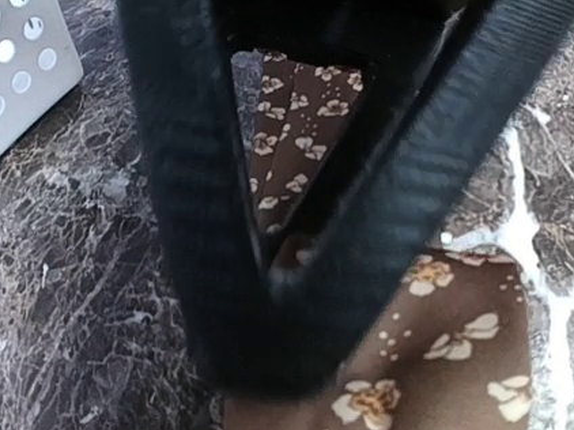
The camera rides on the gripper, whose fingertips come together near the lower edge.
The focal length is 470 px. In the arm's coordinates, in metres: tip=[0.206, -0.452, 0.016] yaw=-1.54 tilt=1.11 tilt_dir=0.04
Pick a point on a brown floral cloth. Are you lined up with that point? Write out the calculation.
Brown floral cloth: pixel (420, 418)
Going straight down, the gripper lands at: (346, 422)
Gap right in the picture ≈ 0.011 m
Gap up in the picture ≈ -0.006 m
Picture right, in the arm's axes = (cos(yaw), sin(yaw)) = (cos(-1.54), sin(-1.54)) = (0.031, -1.000)
Picture up, in the arm's axes = (-sin(yaw), cos(yaw)) = (1.000, 0.031)
Move = gap right × picture right + gap up × picture up = 0.011 × (0.031, -1.000) + (-0.006) × (1.000, 0.031) = (-0.006, -0.011) m
New position = tip + move = (0.206, -0.452) + (-0.006, -0.011) = (0.200, -0.463) m
Length of the move = √((-0.006)² + (-0.011)²) = 0.013 m
Lined up (within 0.02 m)? 0.013 < 0.02, so yes
